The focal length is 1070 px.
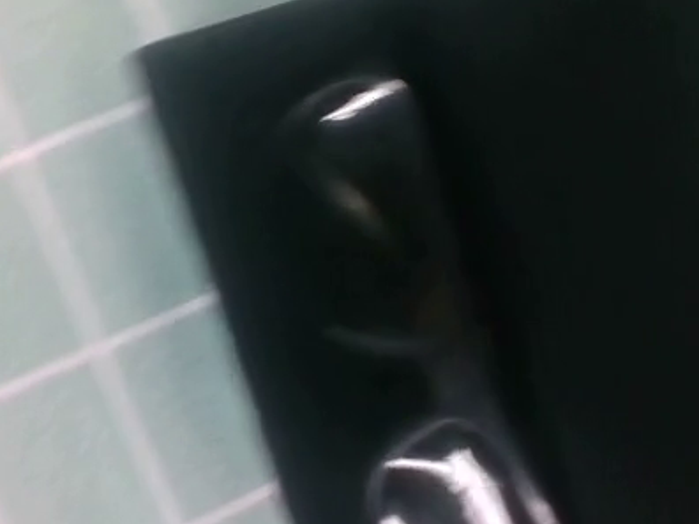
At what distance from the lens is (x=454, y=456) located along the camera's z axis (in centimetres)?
24.2

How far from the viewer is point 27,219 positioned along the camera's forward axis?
0.28 meters

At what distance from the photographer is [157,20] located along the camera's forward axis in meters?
0.28

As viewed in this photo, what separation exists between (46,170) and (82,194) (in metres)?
0.01

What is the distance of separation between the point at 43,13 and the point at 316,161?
0.09 metres

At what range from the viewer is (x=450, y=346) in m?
0.24

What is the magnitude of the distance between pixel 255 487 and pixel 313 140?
9.5 centimetres

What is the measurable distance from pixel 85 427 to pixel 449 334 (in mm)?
101

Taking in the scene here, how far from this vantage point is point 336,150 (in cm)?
23.8

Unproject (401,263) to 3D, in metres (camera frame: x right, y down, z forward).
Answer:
(0.012, 0.000, 0.240)

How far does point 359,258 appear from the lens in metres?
0.24

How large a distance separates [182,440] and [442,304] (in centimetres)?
8.2

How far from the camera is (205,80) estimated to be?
0.24 m

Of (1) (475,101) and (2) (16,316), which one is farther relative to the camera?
(2) (16,316)

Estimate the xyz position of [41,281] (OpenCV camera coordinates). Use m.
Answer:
(-0.078, 0.005, 0.278)

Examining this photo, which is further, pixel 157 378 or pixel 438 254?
pixel 157 378

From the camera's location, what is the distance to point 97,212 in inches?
10.93

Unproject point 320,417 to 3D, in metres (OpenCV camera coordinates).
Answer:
(-0.007, 0.035, 0.243)

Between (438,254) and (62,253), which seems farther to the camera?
(62,253)

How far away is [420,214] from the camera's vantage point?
0.784ft

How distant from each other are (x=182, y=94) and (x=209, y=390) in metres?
0.08
